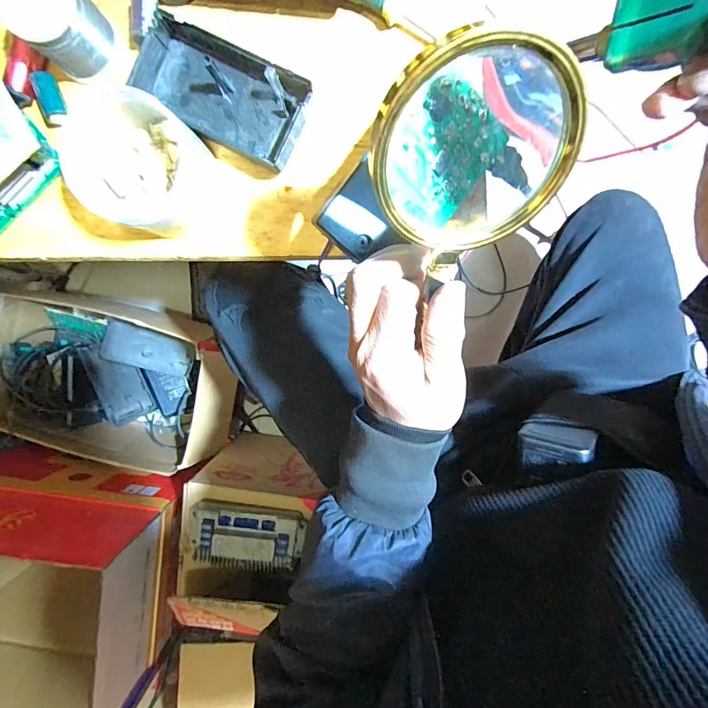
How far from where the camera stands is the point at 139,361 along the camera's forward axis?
778 mm

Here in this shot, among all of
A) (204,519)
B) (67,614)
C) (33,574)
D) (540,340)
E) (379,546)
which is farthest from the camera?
(33,574)

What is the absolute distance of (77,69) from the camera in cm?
30.4

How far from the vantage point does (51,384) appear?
758mm

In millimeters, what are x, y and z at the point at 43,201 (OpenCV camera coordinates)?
(-250, -123, 320)

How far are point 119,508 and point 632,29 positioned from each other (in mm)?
813

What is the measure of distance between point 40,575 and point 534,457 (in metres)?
1.055

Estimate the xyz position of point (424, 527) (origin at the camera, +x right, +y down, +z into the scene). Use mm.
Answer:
(52, 129, 296)

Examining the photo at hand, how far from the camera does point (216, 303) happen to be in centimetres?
45.7

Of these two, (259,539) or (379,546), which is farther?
(259,539)

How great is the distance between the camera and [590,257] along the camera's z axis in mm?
527

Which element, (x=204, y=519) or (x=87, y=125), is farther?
(x=204, y=519)

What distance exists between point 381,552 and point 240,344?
28.3 cm

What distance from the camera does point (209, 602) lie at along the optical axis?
1.878ft

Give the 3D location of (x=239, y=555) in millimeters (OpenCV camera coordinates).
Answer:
(-170, 299, 588)

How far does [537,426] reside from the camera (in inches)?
13.09

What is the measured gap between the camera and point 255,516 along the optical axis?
1.981 ft

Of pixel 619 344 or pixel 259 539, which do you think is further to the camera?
pixel 259 539

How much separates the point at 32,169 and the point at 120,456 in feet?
1.887

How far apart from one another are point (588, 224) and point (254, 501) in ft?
2.061

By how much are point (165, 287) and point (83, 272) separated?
17.4 cm

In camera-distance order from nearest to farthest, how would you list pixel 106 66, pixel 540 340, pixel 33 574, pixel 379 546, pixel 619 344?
pixel 379 546 < pixel 106 66 < pixel 619 344 < pixel 540 340 < pixel 33 574

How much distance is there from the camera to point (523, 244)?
2.723 ft
